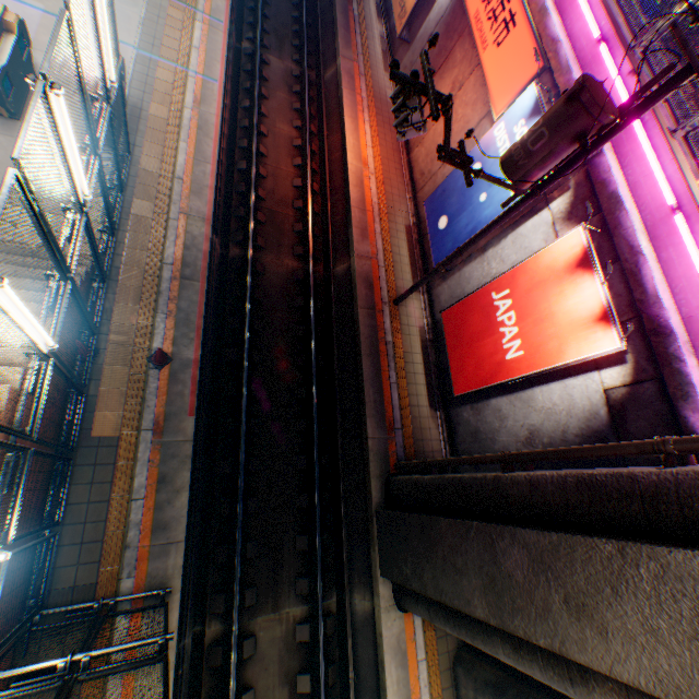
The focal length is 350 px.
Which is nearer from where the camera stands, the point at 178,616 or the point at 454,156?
the point at 454,156

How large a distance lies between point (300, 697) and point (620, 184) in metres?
13.4

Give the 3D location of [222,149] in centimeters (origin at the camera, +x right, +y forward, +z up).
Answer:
(-420, 1153, 661)

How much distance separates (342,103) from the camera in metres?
14.2

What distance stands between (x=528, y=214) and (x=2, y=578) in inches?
464

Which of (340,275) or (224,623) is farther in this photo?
(340,275)

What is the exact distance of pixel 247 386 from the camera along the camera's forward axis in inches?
388

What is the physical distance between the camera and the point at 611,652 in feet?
13.8

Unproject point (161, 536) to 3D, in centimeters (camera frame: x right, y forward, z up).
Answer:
(-381, 706, -378)

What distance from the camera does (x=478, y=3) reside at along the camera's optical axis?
11258mm

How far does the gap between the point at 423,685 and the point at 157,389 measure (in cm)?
936

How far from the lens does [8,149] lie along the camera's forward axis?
8.08 metres

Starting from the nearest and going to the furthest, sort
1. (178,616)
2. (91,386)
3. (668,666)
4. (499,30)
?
1. (668,666)
2. (178,616)
3. (91,386)
4. (499,30)

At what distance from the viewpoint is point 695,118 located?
6625 millimetres

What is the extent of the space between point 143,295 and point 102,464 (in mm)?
3849

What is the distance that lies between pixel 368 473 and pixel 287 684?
5.06 m

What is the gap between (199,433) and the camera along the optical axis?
853cm

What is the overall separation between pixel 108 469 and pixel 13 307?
4.52m

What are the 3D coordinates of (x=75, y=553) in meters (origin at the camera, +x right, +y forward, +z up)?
(-5.03, 6.43, -3.75)

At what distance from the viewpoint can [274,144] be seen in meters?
13.4

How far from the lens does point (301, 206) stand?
12.8 m

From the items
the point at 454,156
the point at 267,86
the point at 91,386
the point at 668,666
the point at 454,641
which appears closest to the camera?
the point at 668,666

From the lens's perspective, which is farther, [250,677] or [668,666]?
[250,677]
